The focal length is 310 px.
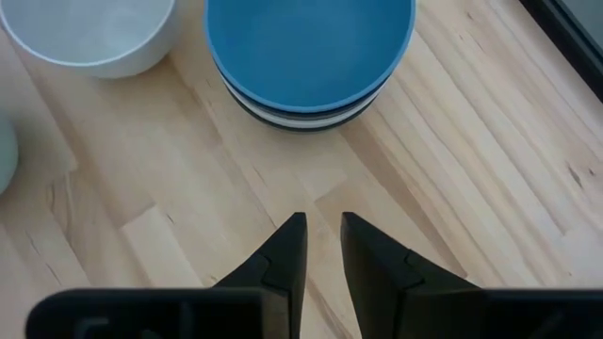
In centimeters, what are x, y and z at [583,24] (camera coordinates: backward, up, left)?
(-34.5, 16.7, -32.2)

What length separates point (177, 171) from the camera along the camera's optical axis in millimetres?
318

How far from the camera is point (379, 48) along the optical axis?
24.5 centimetres

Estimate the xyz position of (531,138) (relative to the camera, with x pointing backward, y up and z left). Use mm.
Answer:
(-340, 38, -261)

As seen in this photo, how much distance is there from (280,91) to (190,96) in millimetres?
127

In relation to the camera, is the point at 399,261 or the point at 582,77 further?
the point at 582,77

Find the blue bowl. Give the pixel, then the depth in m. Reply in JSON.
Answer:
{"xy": [309, 47], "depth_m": 0.265}

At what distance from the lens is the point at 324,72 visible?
0.262m

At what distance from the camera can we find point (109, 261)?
0.993 ft

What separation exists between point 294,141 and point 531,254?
10.95 inches

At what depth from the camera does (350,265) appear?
95 millimetres

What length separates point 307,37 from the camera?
266 mm

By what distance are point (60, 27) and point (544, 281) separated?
55.1 cm

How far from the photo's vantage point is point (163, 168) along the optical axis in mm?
318

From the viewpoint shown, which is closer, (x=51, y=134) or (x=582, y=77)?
(x=51, y=134)

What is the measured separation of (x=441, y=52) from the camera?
1.153 ft

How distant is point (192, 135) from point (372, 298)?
0.949 feet

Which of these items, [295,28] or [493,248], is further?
[493,248]
